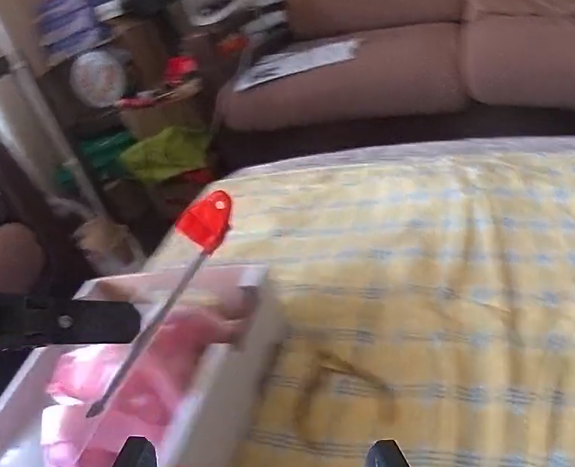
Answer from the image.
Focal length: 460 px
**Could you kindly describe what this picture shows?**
A thin grey rod with a red end is held over an open box of pink items, beside a yellow and blue checked cloth, with a brown sofa and some clutter in the background.

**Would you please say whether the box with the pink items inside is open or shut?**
Open

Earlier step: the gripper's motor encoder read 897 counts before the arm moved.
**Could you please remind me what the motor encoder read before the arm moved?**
The motor encoder read 897 counts.

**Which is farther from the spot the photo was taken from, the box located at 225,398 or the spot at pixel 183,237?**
spot at pixel 183,237

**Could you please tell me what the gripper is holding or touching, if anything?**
A thin rod with a red end

